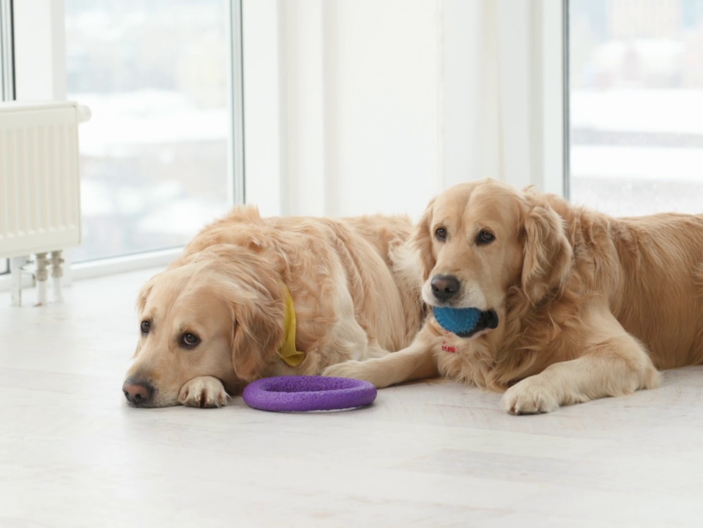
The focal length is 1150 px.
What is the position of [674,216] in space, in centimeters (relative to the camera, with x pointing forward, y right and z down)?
(337, 95, -14)

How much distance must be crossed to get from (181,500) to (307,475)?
0.87 ft

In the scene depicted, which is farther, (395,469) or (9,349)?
(9,349)

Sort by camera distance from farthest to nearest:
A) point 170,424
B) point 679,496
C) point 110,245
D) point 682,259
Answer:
point 110,245, point 682,259, point 170,424, point 679,496

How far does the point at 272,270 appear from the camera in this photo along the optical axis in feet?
9.95

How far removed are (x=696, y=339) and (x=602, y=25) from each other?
3.32m

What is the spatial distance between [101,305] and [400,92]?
6.71ft

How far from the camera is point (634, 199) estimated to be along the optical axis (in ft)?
20.4

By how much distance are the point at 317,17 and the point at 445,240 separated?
3.22 metres

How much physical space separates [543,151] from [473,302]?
11.6 ft

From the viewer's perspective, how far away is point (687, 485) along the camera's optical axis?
6.97ft

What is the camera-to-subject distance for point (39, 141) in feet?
14.5

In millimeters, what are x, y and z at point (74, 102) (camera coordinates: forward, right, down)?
(4553, -1093, -637)

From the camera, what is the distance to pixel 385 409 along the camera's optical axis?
110 inches

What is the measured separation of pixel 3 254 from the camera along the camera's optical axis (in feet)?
14.1

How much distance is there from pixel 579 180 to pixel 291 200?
1616 millimetres

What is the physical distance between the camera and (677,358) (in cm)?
323

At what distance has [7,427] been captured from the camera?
2.64 metres

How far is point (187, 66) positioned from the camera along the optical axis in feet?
19.3

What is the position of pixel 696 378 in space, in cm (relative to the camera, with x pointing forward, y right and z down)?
(308, 94, 31)

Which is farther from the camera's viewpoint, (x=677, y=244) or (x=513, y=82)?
(x=513, y=82)

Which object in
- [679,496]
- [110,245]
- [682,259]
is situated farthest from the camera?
[110,245]

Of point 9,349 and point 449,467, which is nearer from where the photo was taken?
point 449,467
